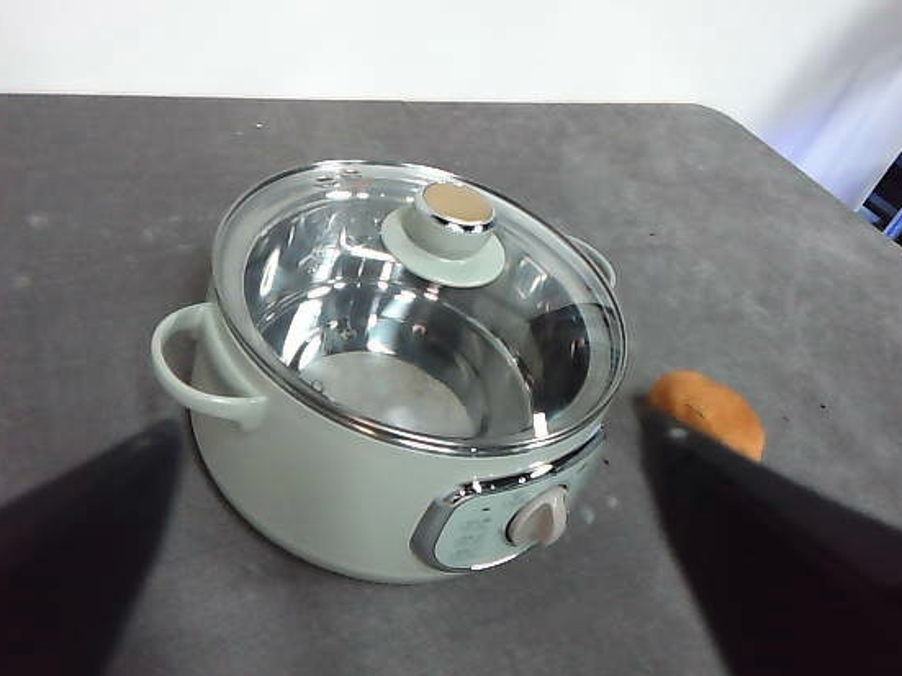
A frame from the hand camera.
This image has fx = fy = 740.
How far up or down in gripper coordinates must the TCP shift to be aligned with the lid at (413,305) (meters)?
0.12 m down
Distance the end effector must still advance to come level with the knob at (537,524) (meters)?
around 0.19 m
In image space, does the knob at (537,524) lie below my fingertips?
yes
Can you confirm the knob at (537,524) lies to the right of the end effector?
yes
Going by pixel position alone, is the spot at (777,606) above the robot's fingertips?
no
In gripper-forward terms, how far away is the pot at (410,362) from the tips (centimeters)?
around 38 cm
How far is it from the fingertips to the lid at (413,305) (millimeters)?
around 395 mm
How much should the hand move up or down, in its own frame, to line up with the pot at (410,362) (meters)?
0.17 m down
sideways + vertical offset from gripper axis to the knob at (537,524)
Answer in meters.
0.06 m to the right, 0.17 m down
